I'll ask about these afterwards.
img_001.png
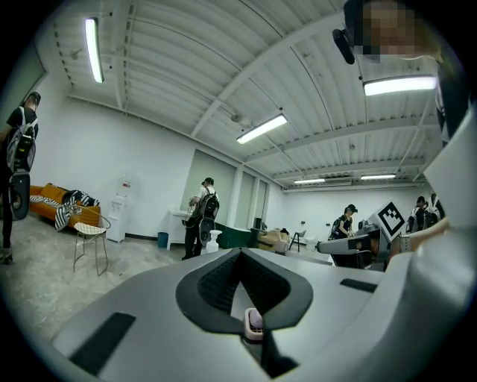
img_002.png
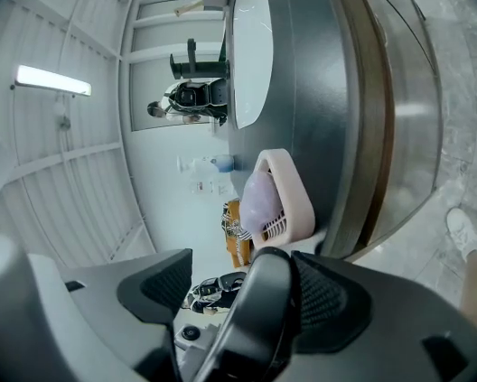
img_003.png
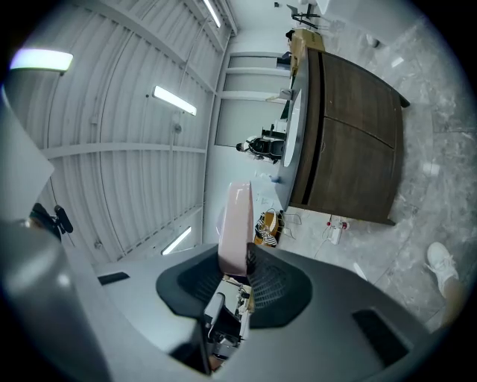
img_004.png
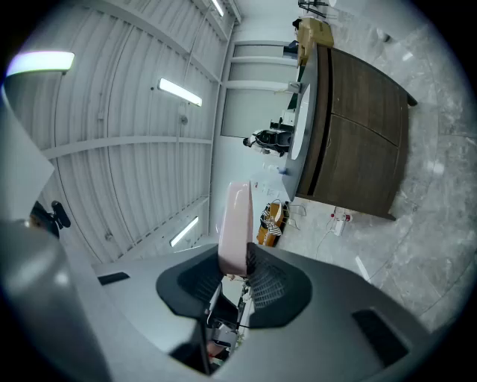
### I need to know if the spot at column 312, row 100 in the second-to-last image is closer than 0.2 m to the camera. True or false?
false

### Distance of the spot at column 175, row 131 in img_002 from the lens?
The depth is 2.50 m.

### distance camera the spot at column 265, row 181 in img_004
Looks like 3.39 m.

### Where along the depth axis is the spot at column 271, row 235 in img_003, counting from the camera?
Depth: 2.90 m.

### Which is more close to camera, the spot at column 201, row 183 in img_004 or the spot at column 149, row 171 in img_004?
The spot at column 149, row 171 in img_004, by the look of it.

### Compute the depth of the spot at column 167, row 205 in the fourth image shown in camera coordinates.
2.46 m from the camera.

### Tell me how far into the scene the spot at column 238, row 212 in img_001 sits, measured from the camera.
Depth: 3.92 m.

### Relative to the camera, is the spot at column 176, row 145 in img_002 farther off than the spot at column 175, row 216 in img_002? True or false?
false

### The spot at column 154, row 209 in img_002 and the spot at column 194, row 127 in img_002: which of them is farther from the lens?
It would be the spot at column 154, row 209 in img_002.

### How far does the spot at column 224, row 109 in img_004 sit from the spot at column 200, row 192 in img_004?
2.89 m or so.

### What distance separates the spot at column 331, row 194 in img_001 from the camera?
The camera is 3.83 m from the spot at column 331, row 194 in img_001.

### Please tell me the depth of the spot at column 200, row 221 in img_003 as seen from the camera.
It's about 4.09 m away.

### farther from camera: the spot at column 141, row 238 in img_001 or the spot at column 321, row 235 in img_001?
The spot at column 321, row 235 in img_001 is further.

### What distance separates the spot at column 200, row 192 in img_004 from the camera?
Close to 3.84 m.

